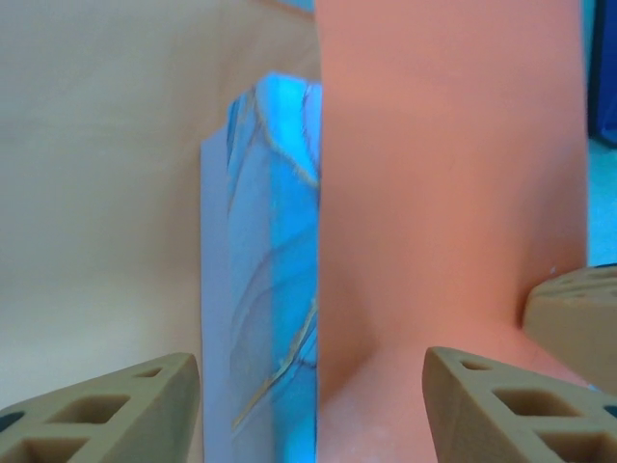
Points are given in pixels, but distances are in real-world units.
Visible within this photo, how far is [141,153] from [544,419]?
13.5 centimetres

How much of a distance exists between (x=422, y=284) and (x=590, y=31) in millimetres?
324

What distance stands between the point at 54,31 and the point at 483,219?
0.517ft

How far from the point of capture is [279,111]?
0.085 metres

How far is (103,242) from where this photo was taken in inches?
5.03

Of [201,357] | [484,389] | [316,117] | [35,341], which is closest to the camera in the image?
[484,389]

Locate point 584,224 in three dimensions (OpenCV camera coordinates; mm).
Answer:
(120, -2, 160)

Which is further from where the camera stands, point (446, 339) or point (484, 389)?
point (446, 339)

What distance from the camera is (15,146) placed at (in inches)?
4.53

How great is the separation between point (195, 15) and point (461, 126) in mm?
108

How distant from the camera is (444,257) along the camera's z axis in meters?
0.125

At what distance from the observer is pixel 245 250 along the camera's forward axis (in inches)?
3.88

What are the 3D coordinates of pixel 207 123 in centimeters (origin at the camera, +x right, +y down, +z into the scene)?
(-3.8, -4.1, 14.6)

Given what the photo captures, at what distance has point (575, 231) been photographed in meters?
0.156

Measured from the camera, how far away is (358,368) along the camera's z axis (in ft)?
0.345

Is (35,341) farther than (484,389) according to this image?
Yes

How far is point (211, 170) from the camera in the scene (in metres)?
0.128

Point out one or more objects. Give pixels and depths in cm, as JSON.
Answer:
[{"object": "box", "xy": [260, 289], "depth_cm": 9.1}]
